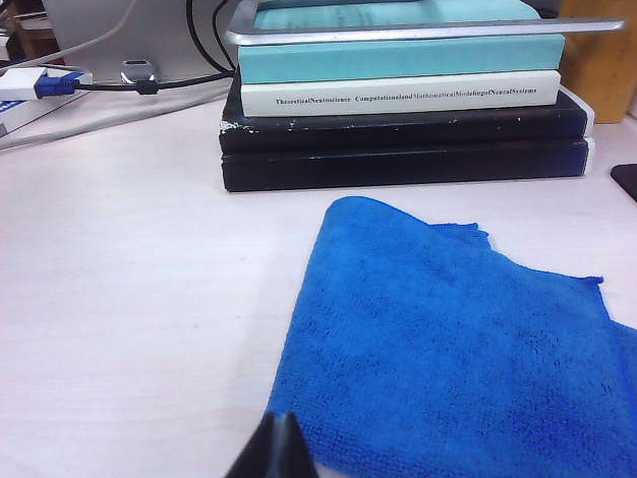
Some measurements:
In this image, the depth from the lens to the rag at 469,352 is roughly 8.6 inches.
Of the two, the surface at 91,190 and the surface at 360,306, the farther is the surface at 91,190.
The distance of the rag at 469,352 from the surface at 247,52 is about 10.7 inches.
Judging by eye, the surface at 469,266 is 10.7 inches from the camera.
